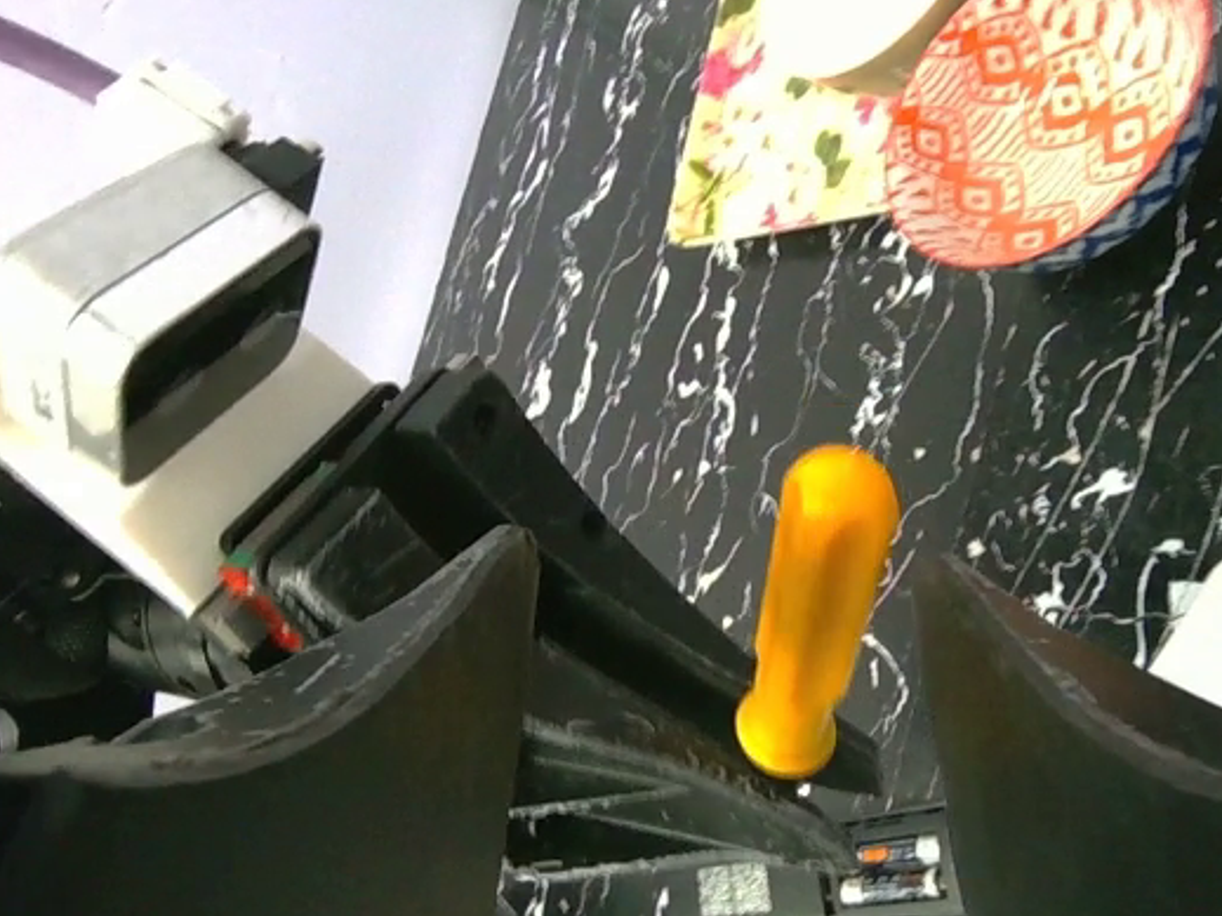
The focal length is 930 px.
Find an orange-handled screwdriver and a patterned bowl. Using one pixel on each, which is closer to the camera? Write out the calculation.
Orange-handled screwdriver: at (834, 528), depth ≈ 13.0 cm
Patterned bowl: at (1056, 114), depth ≈ 34.5 cm
Comparison: 13.0 < 34.5
Closer to the camera: orange-handled screwdriver
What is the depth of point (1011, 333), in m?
0.354
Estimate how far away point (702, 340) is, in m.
0.499
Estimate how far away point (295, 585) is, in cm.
15.2
